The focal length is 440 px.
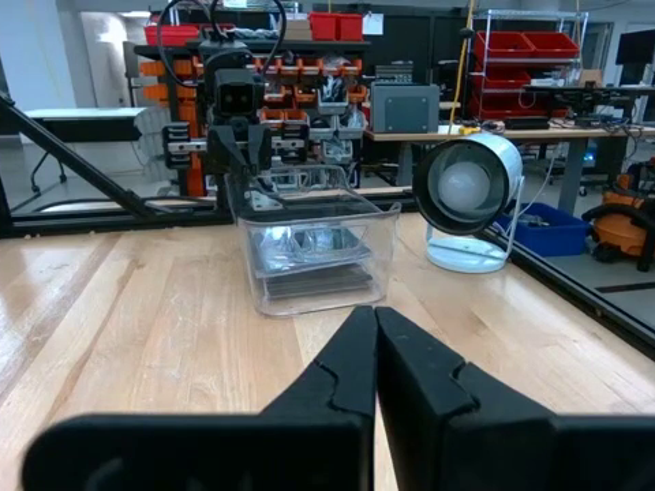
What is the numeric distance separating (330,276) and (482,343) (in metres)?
0.182

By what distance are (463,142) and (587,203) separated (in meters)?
3.288

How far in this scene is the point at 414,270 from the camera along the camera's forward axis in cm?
55.6

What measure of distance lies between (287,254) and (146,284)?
0.191m

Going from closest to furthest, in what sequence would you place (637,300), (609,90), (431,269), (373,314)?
(373,314) < (431,269) < (637,300) < (609,90)

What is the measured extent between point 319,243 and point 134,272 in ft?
0.852

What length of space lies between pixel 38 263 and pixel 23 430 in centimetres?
33.8

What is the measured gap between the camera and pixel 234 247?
63.7 cm

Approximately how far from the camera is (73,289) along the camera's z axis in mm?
518

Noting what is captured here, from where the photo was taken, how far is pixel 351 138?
7.234 ft

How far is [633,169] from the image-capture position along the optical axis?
2482 mm

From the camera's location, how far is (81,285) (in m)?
0.525

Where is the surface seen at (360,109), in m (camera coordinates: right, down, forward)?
(0.170, -0.691, 2.255)

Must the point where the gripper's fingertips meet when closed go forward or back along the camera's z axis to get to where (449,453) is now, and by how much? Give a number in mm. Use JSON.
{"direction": "back", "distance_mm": 52}

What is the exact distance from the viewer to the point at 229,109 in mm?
554

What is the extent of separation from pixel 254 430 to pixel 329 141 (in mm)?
2251

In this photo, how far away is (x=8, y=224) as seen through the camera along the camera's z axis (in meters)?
0.680

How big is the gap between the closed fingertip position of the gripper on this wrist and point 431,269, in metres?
0.467

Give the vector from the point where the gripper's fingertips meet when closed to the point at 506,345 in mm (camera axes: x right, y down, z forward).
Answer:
(153, 73, 294)

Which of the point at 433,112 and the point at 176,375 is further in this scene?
the point at 433,112

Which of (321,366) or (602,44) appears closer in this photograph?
(321,366)

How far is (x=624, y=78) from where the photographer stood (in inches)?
141.15

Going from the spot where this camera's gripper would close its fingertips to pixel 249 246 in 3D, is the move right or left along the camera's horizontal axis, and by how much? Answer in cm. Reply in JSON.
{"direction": "left", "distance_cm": 9.1}

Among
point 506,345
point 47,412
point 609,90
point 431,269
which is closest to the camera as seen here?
point 47,412

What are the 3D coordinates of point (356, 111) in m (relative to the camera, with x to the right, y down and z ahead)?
(0.147, -0.674, 2.221)

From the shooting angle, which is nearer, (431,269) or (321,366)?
(321,366)

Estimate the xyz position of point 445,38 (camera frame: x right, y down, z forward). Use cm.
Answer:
(93.8, -164.2, 349.9)
